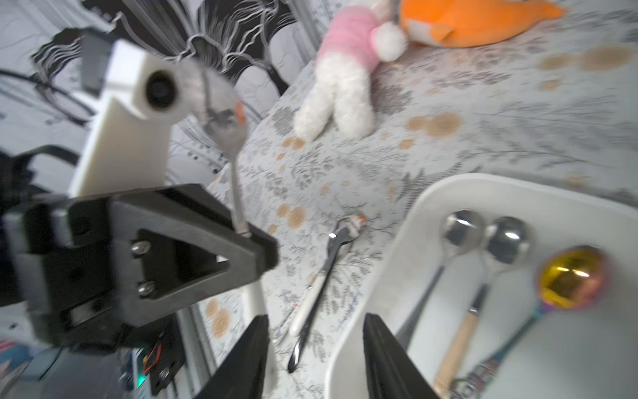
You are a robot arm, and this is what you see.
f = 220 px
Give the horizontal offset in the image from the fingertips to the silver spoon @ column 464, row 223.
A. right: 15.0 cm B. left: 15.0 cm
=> A
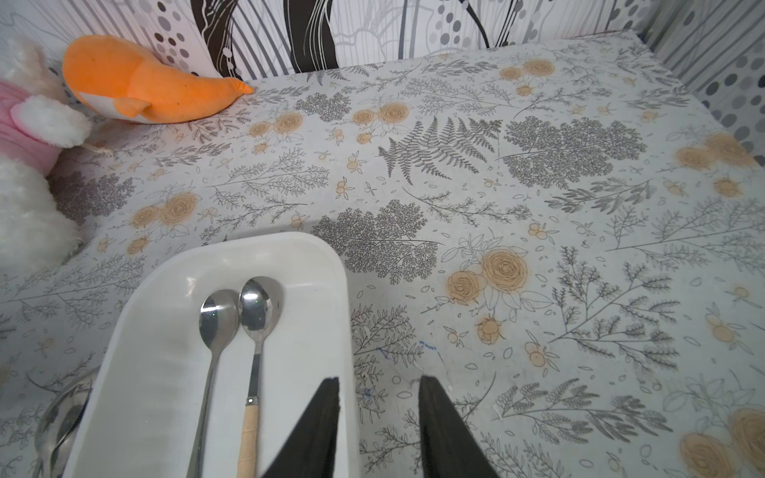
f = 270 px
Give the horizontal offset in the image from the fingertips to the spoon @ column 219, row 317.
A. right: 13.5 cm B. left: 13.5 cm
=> B
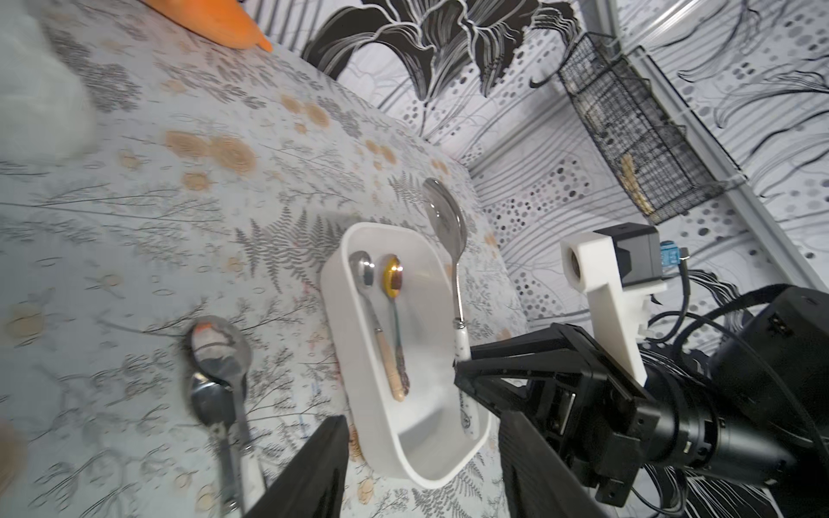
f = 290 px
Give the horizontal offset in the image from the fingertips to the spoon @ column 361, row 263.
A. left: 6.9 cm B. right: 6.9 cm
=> A
